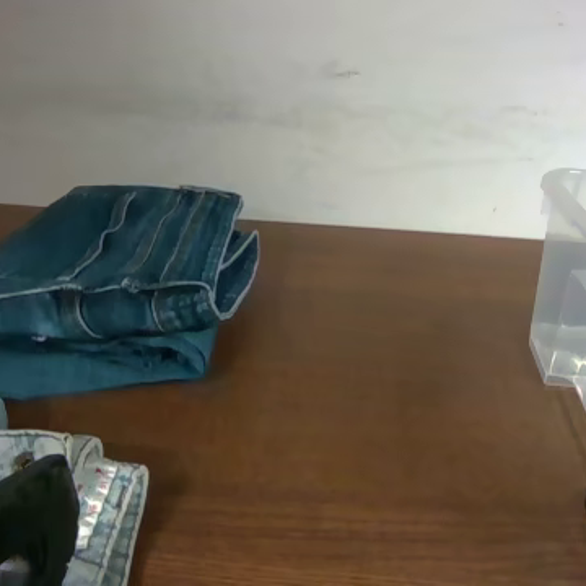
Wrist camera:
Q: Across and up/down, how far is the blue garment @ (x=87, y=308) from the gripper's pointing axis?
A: 16.4cm left, 8.9cm down
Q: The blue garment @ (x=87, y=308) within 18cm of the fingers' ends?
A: No
